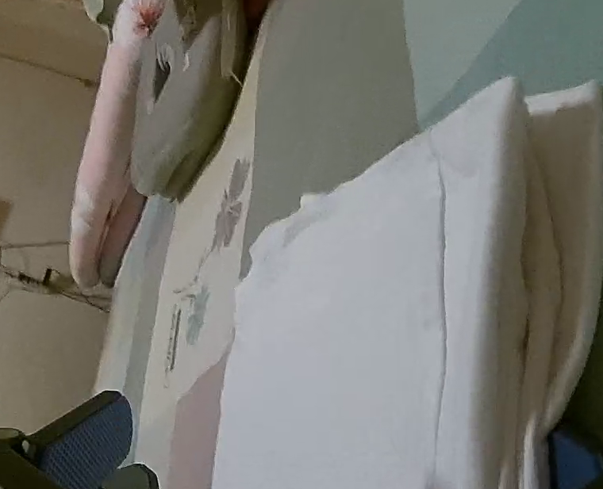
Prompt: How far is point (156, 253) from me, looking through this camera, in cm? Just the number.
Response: 94.0

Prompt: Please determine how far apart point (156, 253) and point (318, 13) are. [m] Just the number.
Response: 0.582

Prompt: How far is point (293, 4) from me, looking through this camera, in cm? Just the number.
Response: 54.1

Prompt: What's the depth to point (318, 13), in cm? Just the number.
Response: 45.4

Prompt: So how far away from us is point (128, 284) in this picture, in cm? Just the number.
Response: 125.8

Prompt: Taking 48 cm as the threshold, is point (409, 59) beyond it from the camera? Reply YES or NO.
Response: NO.

